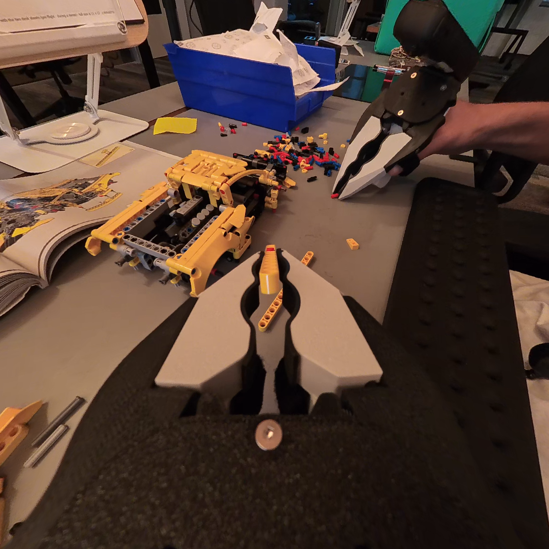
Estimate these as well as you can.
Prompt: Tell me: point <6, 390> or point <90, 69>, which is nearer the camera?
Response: point <6, 390>

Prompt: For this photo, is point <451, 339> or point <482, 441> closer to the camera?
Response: point <482, 441>

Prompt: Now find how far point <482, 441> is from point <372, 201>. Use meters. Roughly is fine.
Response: 0.28

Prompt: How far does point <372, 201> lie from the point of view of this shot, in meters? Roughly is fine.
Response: 0.33

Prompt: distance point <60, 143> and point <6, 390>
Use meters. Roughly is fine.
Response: 0.41

